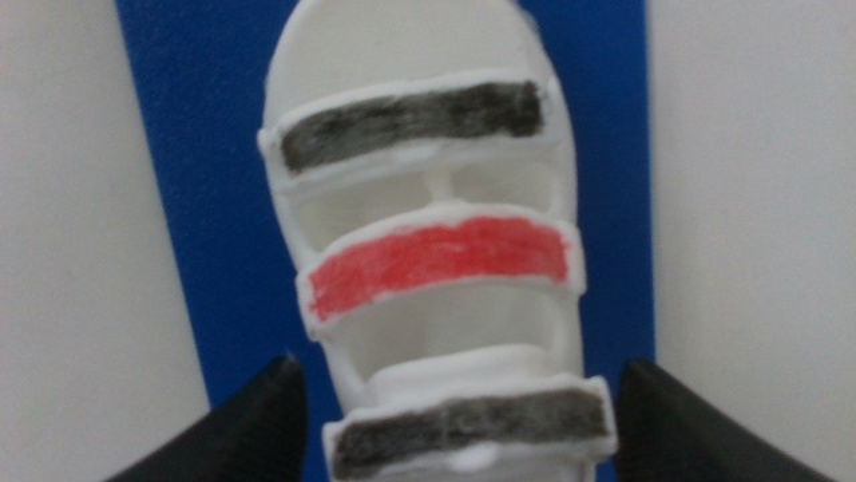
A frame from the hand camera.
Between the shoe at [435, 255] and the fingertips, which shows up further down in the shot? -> the fingertips
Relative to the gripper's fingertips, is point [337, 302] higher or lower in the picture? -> higher
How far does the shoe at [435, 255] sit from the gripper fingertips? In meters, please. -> 0.046 meters
